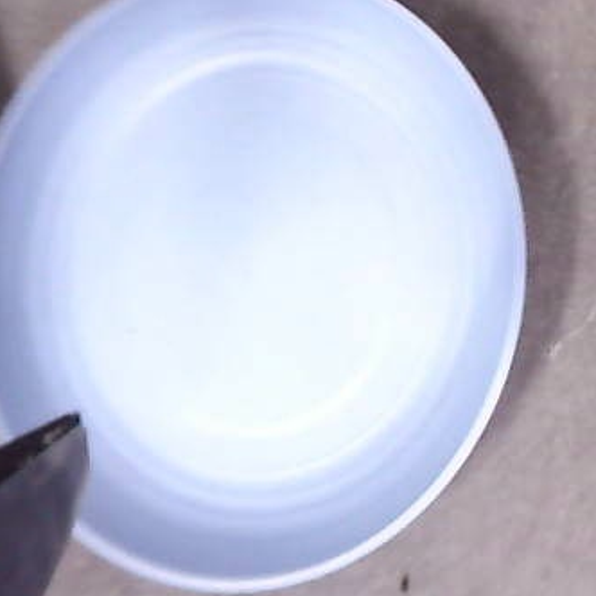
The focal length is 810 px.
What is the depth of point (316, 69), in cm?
28.2
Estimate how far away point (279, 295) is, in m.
0.28
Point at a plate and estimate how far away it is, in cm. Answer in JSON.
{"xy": [243, 239], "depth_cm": 28.7}
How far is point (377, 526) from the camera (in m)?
0.25
